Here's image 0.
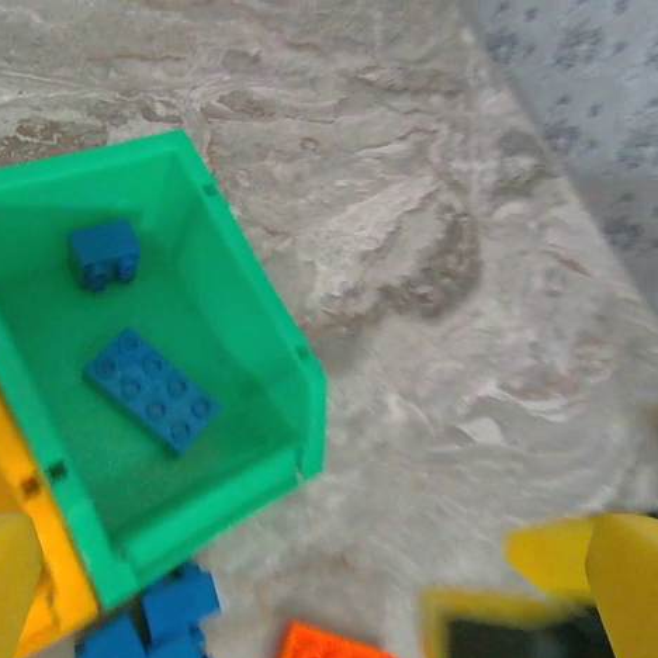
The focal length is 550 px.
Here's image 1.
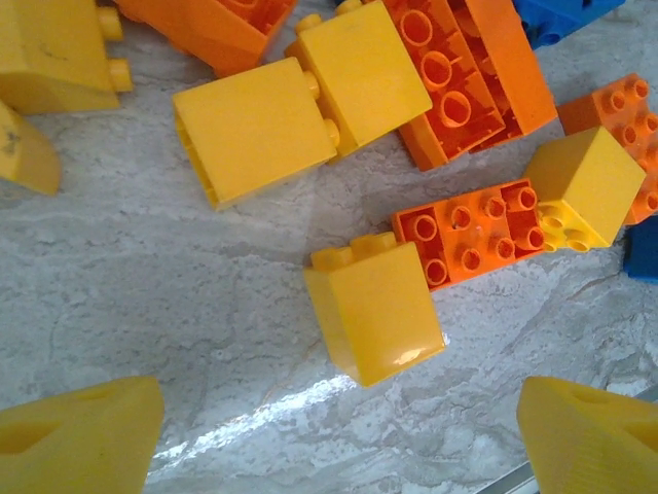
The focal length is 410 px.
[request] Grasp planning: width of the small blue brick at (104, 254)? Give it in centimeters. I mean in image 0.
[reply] 3.3
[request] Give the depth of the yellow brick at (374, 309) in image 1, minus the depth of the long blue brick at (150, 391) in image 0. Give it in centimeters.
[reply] -14.9
